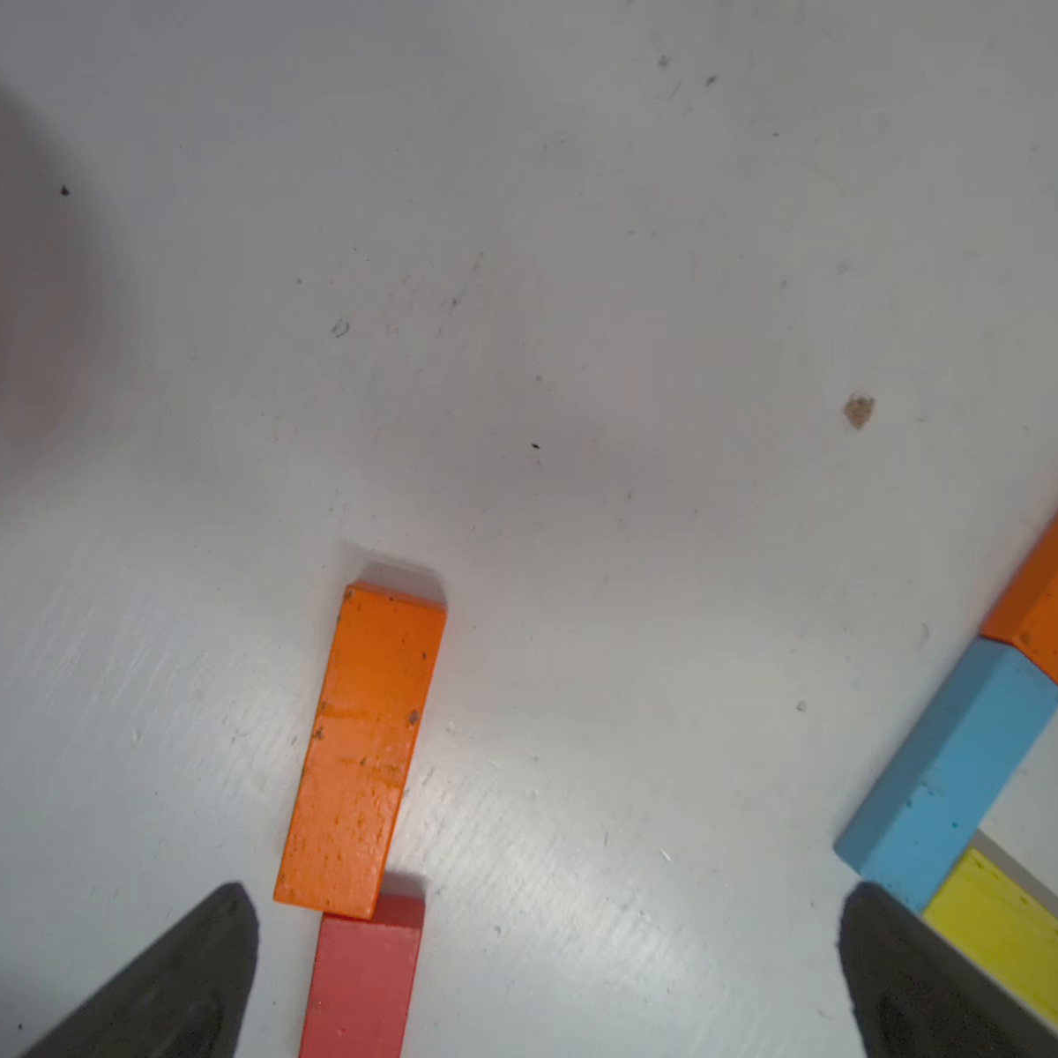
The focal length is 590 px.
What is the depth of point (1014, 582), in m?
0.208
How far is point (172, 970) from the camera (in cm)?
7.2
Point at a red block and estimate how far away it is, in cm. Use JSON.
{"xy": [366, 953], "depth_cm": 18.0}
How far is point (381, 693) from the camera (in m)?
0.173
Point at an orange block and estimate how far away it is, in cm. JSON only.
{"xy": [390, 629], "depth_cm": 17.4}
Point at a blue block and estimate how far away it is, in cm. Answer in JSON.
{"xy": [912, 828], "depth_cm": 19.6}
